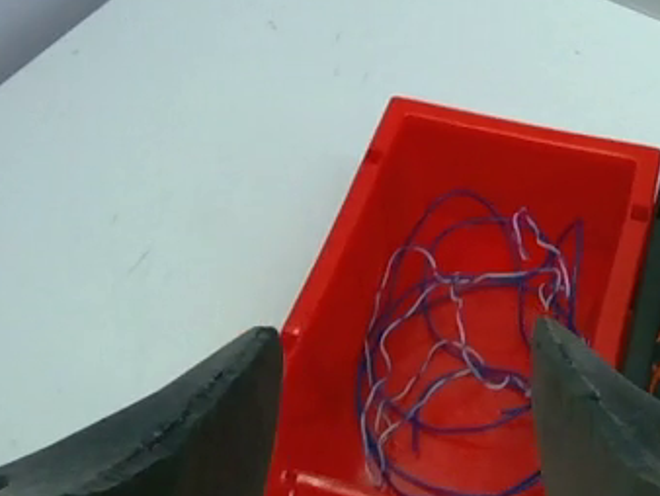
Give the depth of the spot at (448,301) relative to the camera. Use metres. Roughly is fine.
It's about 0.36 m away.

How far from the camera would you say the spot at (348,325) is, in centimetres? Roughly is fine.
33 cm from the camera.

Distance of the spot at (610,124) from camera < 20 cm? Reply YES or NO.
NO

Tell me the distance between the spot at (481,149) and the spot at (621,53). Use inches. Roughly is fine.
I'd say 6 in.

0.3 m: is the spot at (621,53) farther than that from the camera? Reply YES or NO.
YES

